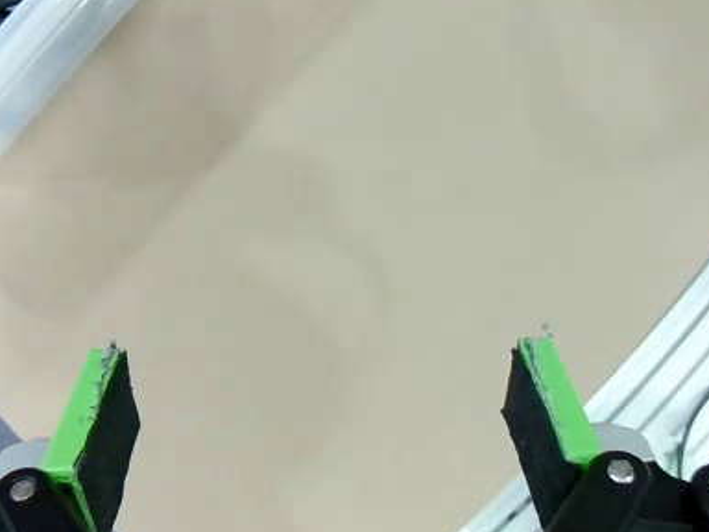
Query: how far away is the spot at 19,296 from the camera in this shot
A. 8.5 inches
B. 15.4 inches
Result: B.
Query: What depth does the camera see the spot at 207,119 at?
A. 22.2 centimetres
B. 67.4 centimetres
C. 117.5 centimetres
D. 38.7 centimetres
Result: D.
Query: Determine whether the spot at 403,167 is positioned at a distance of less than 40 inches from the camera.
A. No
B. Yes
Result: B.
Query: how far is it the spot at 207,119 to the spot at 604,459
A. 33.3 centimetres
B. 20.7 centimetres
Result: A.
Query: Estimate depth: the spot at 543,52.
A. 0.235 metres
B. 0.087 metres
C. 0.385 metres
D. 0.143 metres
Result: C.
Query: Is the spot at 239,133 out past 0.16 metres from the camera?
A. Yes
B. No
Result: A.
